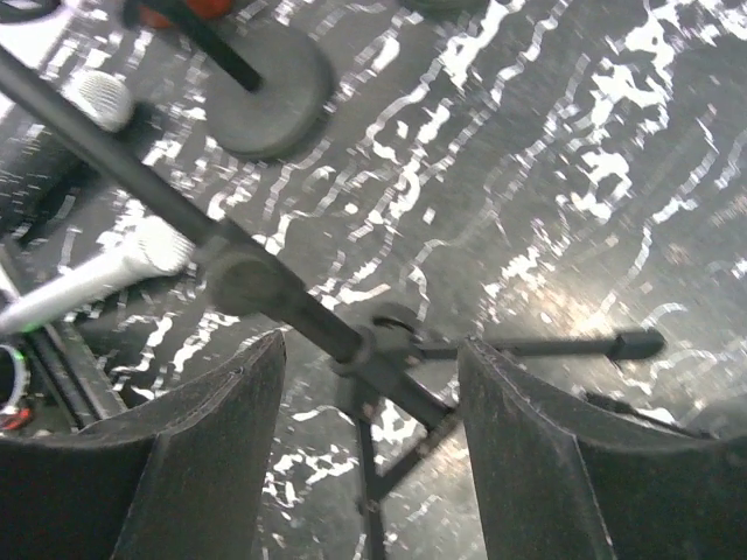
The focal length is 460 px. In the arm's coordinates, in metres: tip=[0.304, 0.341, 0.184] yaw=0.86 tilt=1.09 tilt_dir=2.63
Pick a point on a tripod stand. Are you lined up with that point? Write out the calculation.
Tripod stand: pixel (375, 355)
Spot straight below the gripper: (408, 351)
Gap right in the image ≈ -0.011 m
Gap up in the image ≈ -0.002 m
Image right, in the arm's axes = (cos(yaw), sin(yaw)) = (cos(0.86), sin(0.86)) = (0.652, 0.758)
Image up, in the arm's axes = (-sin(yaw), cos(yaw)) = (-0.758, 0.652)
Move = gap right × image right + gap up × image up = -0.011 × (0.652, 0.758) + (-0.002) × (-0.758, 0.652) = (-0.006, -0.010) m
Target = tip + move = (0.304, 0.341) + (-0.006, -0.010) = (0.298, 0.331) m
Distance to move = √((-0.006)² + (-0.010)²) = 0.012 m
Lined up (within 0.02 m)? 0.012 < 0.02, so yes
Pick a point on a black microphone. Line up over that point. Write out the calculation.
Black microphone: pixel (37, 163)
Spot straight below the gripper: (408, 351)
Gap right in the image ≈ -0.380 m
Gap up in the image ≈ 0.182 m
Image right, in the arm's axes = (cos(yaw), sin(yaw)) = (cos(0.86), sin(0.86)) = (0.652, 0.758)
Image up, in the arm's axes = (-sin(yaw), cos(yaw)) = (-0.758, 0.652)
Move = gap right × image right + gap up × image up = -0.380 × (0.652, 0.758) + 0.182 × (-0.758, 0.652) = (-0.386, -0.169) m
Target = tip + move = (0.304, 0.341) + (-0.386, -0.169) = (-0.082, 0.172) m
Distance to move = √((-0.386)² + (-0.169)²) = 0.421 m
Lined up before moving (within 0.02 m)? 0.421 ≥ 0.02, so no
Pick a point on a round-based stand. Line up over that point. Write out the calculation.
Round-based stand: pixel (258, 125)
Spot straight below the gripper: (408, 351)
Gap right in the image ≈ -0.147 m
Gap up in the image ≈ 0.181 m
Image right, in the arm's axes = (cos(yaw), sin(yaw)) = (cos(0.86), sin(0.86)) = (0.652, 0.758)
Image up, in the arm's axes = (-sin(yaw), cos(yaw)) = (-0.758, 0.652)
Move = gap right × image right + gap up × image up = -0.147 × (0.652, 0.758) + 0.181 × (-0.758, 0.652) = (-0.233, 0.007) m
Target = tip + move = (0.304, 0.341) + (-0.233, 0.007) = (0.071, 0.348) m
Distance to move = √((-0.233)² + 0.007²) = 0.233 m
Lined up before moving (within 0.02 m)? 0.233 ≥ 0.02, so no
